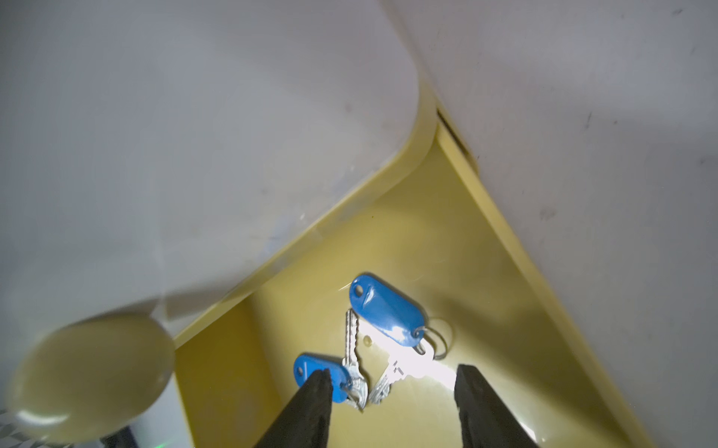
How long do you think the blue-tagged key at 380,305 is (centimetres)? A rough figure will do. I'd guess 5 cm.
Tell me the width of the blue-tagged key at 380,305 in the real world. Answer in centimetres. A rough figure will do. Probably around 2 cm.
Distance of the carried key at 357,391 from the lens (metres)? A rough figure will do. Somewhere near 0.15 m.
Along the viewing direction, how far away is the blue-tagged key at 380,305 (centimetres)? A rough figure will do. About 14 cm.
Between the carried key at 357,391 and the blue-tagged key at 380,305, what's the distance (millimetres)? Approximately 53 mm.
